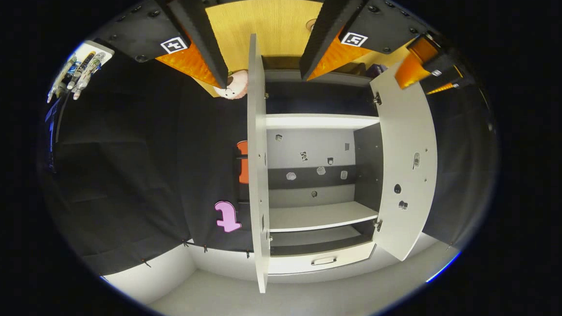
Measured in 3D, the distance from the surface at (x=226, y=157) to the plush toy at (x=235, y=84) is 54.4 centimetres.
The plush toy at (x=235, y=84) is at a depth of 67.9 centimetres.
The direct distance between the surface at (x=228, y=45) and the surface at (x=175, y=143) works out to 89.3 centimetres.
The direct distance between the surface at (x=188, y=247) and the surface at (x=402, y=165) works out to 173.5 centimetres.
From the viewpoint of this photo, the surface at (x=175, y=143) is 97.6 centimetres away.
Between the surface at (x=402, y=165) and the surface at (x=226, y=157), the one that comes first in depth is the surface at (x=402, y=165).
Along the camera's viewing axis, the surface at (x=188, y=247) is 105.6 centimetres out.
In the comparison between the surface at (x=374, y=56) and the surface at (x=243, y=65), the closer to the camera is the surface at (x=374, y=56).
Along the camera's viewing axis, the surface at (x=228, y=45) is 44.9 centimetres out.
